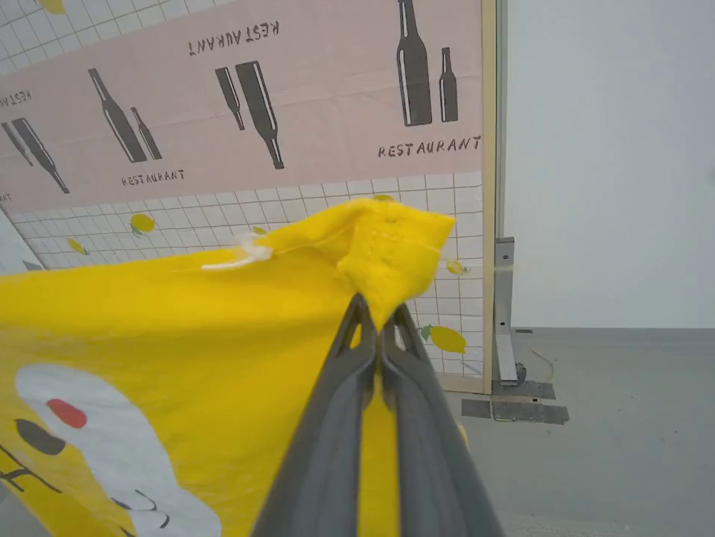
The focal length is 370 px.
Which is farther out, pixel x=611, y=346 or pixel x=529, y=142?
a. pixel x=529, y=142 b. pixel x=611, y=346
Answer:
b. pixel x=611, y=346
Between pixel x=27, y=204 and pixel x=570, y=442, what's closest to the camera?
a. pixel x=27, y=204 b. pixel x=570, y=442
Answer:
b. pixel x=570, y=442
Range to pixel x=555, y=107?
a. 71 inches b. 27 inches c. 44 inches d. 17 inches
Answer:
b. 27 inches
